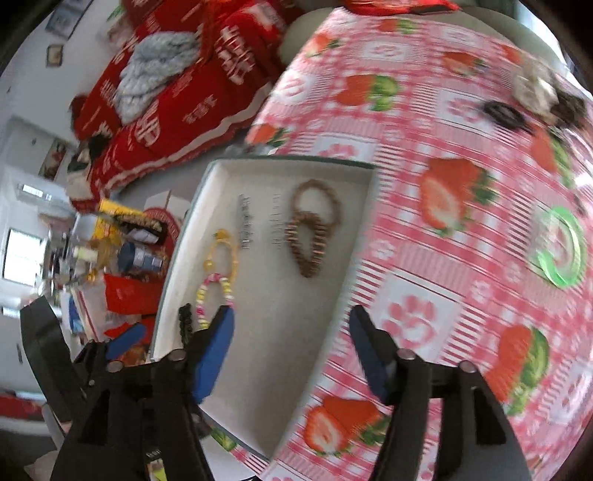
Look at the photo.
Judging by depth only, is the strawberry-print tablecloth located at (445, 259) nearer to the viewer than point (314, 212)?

yes

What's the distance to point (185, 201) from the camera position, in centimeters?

The depth is 115.9 centimeters.

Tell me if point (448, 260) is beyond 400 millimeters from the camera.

no

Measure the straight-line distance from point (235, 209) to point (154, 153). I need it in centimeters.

Close to 128.0 centimeters.

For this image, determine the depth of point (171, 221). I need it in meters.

Somewhere near 0.683 meters.

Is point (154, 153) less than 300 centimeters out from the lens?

yes

